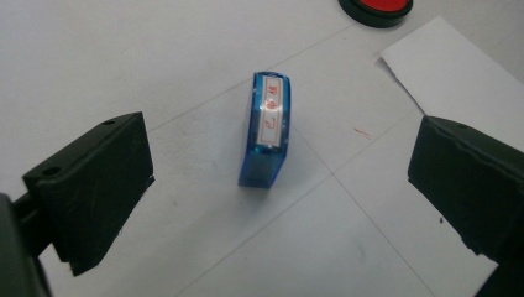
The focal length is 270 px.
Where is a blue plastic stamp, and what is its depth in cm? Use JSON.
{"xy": [270, 111], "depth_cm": 12.6}
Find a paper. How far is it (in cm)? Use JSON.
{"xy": [465, 90], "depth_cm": 22.4}
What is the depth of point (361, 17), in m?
0.24
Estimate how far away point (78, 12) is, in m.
0.21
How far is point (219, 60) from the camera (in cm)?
20.5
